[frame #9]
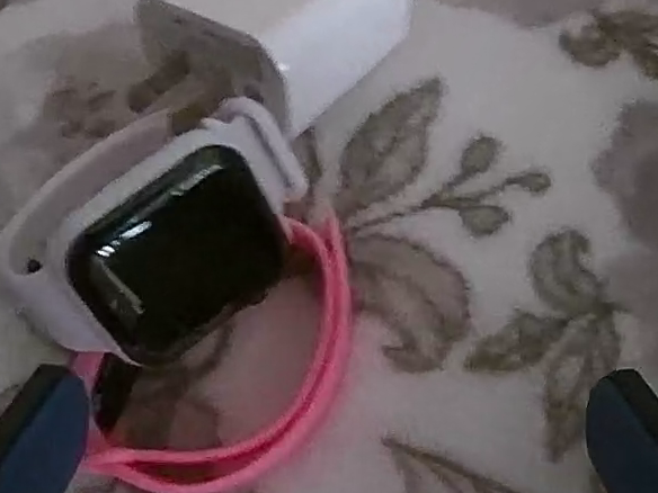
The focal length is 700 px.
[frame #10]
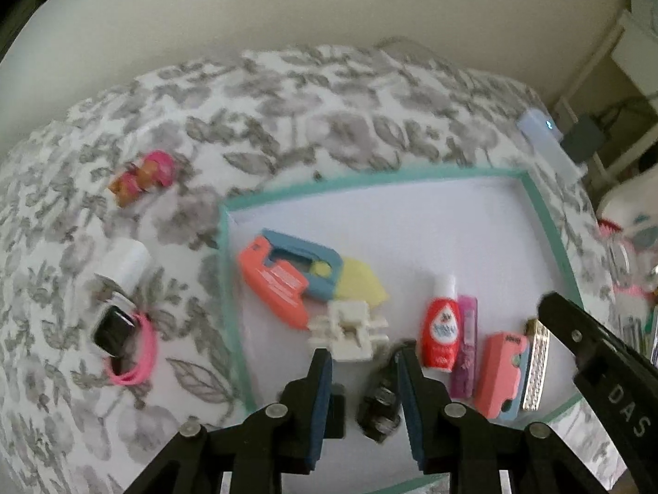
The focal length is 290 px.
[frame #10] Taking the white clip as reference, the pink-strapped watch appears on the left side in the photo.
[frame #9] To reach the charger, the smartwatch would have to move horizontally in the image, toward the right.
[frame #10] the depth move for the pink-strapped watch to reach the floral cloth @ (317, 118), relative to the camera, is farther
